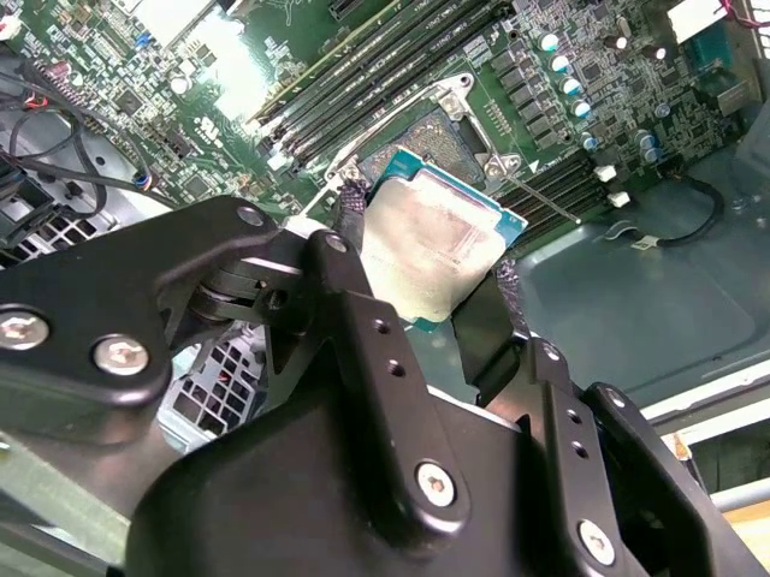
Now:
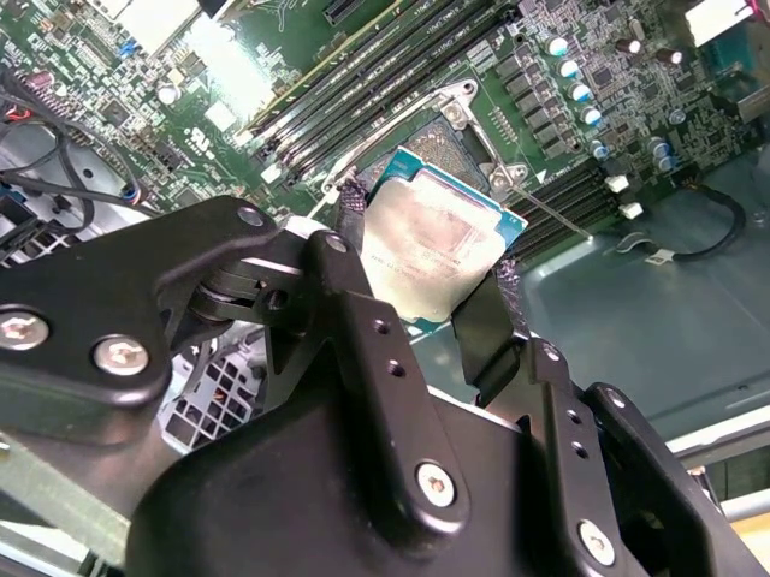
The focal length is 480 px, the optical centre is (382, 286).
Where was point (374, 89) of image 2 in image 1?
[376, 81]
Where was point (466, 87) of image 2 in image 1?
[462, 80]
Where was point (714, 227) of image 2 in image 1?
[695, 214]
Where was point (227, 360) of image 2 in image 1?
[231, 344]
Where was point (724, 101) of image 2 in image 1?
[706, 96]
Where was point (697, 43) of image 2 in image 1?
[679, 40]
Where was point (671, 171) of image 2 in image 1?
[657, 162]
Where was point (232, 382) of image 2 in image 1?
[236, 365]
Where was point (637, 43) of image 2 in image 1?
[623, 40]
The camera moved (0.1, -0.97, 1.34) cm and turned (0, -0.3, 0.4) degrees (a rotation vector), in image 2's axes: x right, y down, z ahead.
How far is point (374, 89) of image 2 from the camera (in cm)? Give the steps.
Same point in image 1: (376, 81)
Lens distortion: small
Without the rotation = (376, 81) rotated by (0, 0.3, -0.4) degrees = (377, 81)
Disparity in y = 81 - 89 = -8 px, too small to triangulate
Depth by eye: about 24.4 cm
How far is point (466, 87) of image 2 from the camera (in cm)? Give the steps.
Same point in image 1: (462, 80)
Lens distortion: small
Without the rotation = (462, 80) rotated by (0, 0.3, -0.4) degrees = (463, 79)
Disparity in y = 79 - 87 = -8 px, too small to triangulate
Depth by eye: about 24.3 cm
